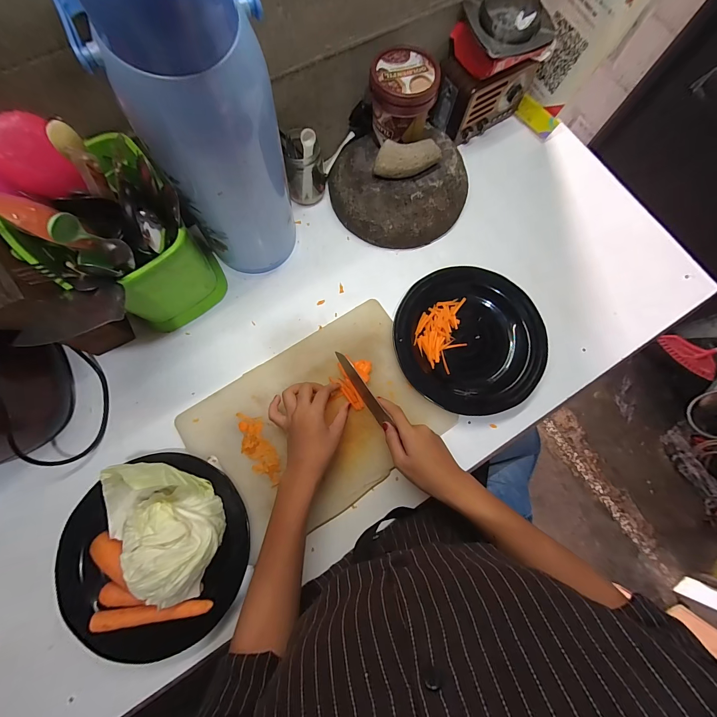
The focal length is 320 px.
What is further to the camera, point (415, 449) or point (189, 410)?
point (189, 410)

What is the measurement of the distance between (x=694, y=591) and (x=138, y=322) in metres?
1.982

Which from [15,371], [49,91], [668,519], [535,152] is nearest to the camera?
[49,91]

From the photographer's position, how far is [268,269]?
0.534m

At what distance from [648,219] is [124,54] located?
76.4 centimetres

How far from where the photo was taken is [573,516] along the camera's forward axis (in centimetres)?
127.2

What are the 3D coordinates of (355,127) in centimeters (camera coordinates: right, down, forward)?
(-0.4, -39.1, 54.0)

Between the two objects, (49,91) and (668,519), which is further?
(668,519)

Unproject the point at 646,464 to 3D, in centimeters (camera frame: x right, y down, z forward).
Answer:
(121.8, 44.9, 135.0)

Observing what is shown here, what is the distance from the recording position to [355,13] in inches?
15.75

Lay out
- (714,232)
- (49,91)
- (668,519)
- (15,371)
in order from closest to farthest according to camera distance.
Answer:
(49,91) < (15,371) < (714,232) < (668,519)

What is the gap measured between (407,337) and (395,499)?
233mm

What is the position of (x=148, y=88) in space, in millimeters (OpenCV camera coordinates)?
(-154, -198, 234)

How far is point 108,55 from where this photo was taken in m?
0.216

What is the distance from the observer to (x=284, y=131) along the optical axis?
0.478 m

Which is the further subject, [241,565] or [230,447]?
[230,447]

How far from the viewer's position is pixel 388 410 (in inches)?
16.52

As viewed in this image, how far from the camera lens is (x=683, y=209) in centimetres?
116.3

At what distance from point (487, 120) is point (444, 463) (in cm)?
62.0

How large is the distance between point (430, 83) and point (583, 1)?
32.1 cm

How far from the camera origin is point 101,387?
18.67 inches

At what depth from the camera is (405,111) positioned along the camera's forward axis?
17.48 inches

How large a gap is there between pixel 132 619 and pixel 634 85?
210.4 centimetres
